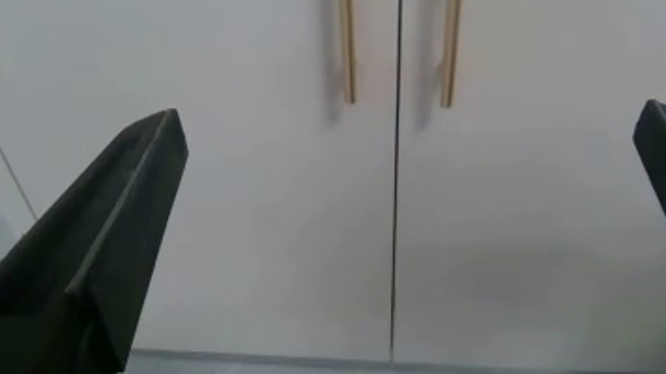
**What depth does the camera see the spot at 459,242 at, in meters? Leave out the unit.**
0.657

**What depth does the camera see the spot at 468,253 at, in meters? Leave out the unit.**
0.668

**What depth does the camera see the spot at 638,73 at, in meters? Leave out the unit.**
0.489

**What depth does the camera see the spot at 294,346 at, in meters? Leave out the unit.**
0.828

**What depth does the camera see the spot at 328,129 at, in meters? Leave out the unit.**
0.562

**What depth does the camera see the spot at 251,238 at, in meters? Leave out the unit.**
0.677

